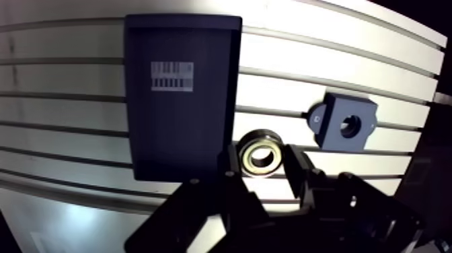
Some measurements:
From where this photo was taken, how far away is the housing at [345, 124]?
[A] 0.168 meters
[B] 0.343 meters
[B]
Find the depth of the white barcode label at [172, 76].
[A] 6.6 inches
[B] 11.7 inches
[B]
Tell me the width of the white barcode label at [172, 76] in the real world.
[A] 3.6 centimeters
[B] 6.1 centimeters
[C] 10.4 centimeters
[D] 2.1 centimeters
[A]
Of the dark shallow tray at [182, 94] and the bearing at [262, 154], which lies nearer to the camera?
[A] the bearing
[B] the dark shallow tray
[A]
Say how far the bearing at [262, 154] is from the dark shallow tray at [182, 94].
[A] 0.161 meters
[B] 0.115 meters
[A]
